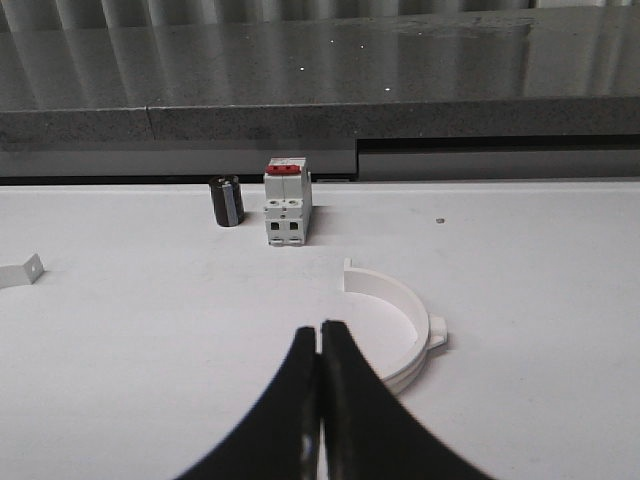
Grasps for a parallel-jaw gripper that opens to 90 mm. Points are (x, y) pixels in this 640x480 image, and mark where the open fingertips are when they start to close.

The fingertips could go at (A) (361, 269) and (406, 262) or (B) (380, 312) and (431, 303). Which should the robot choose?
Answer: B

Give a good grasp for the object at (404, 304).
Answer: [[394, 320], [440, 312]]

